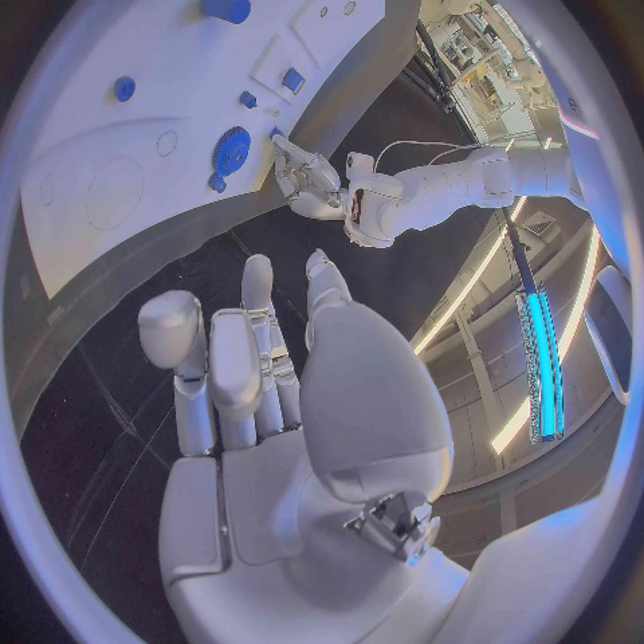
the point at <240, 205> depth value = 36 cm
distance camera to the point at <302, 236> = 91 cm
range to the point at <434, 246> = 105 cm
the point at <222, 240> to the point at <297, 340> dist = 50 cm
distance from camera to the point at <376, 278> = 110 cm
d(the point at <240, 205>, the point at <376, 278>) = 93 cm
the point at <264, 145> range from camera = 26 cm
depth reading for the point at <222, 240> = 71 cm
